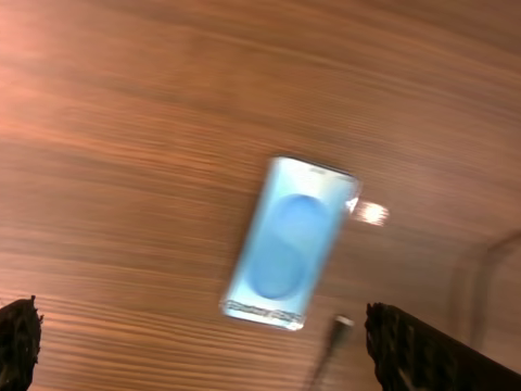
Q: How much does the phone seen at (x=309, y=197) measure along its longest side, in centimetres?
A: 14.9 centimetres
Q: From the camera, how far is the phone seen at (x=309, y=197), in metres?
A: 0.292 metres
